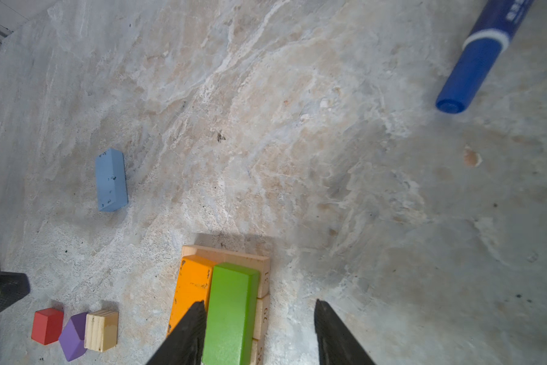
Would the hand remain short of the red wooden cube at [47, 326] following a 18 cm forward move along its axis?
No
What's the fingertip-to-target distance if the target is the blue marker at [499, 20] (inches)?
Around 7.3 in
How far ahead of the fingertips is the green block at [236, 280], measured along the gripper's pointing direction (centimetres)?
Around 3.6 cm
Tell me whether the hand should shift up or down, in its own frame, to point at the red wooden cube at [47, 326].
Down
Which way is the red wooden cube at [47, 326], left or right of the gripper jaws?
Left
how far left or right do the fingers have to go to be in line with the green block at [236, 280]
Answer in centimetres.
1.3 cm left
